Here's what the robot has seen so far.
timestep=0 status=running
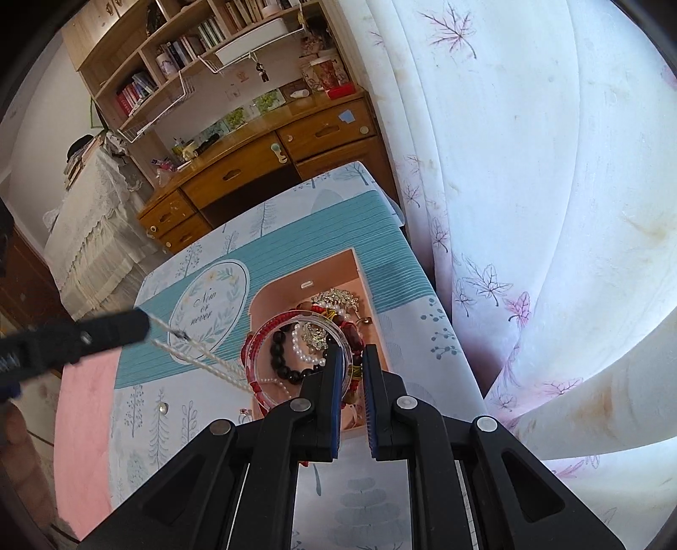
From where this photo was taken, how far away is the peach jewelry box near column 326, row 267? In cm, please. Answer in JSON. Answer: {"value_cm": 36.7}
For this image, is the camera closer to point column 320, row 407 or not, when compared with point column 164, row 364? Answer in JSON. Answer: {"value": true}
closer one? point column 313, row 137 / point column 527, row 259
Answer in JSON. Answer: {"value": "point column 527, row 259"}
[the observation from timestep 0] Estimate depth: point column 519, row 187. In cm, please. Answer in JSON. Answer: {"value_cm": 23.5}
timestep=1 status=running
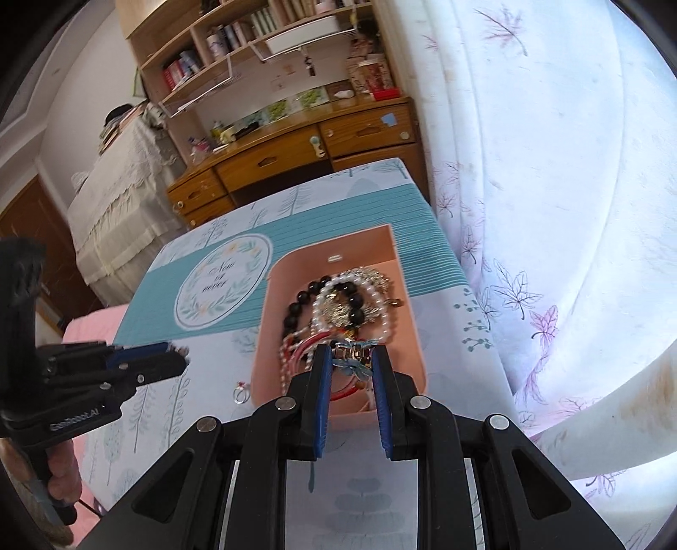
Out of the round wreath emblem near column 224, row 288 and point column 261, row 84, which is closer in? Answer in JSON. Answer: {"value": "round wreath emblem near column 224, row 288"}
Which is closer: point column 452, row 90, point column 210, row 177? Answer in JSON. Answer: {"value": "point column 452, row 90"}
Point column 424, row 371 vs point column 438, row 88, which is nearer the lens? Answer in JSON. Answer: {"value": "point column 424, row 371"}
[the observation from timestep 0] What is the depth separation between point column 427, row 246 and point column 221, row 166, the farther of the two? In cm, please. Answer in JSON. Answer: {"value_cm": 16.8}
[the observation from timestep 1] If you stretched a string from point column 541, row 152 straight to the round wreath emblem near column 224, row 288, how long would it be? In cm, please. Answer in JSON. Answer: {"value_cm": 51.2}
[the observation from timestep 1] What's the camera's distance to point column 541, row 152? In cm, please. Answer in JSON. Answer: {"value_cm": 20.8}
